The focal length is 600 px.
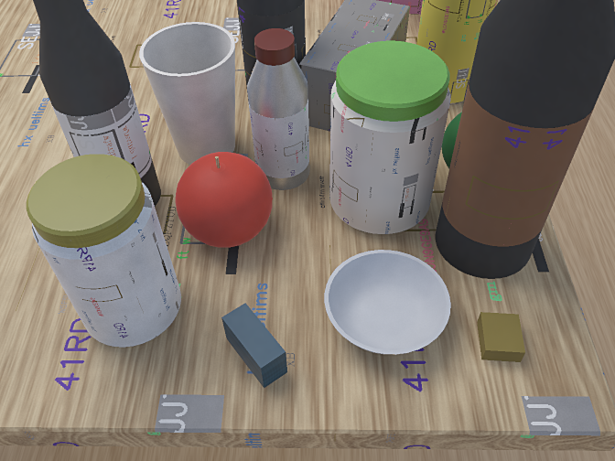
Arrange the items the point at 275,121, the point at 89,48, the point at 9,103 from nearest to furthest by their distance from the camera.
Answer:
the point at 89,48, the point at 275,121, the point at 9,103

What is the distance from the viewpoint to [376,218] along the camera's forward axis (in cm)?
48.1

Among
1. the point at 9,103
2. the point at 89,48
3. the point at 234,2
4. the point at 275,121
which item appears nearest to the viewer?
the point at 89,48

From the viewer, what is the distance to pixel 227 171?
1.488ft

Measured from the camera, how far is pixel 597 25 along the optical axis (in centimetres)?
32.1

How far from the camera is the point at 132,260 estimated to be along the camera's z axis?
0.371m

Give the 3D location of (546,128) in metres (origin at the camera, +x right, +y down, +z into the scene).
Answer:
(0.140, -0.060, 0.358)

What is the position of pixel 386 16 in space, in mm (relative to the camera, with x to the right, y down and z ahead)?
(77, -208, 590)

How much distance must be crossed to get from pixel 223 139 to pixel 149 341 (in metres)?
0.199

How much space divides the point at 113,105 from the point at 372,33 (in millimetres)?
262

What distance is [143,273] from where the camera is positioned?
38.6cm

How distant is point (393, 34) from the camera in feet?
1.870

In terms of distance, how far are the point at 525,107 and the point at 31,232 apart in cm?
40.4

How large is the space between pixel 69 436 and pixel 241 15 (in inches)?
14.45

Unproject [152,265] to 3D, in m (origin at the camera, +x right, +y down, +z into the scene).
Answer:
(-0.102, 0.023, 0.391)

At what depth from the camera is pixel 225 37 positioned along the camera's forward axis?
20.14 inches

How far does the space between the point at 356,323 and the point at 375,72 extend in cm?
18.0

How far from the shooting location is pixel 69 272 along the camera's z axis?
364mm

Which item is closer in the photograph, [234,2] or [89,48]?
[89,48]

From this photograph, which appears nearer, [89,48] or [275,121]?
[89,48]

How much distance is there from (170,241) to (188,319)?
3.17 inches

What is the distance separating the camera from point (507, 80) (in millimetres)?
345

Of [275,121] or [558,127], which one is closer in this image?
[558,127]
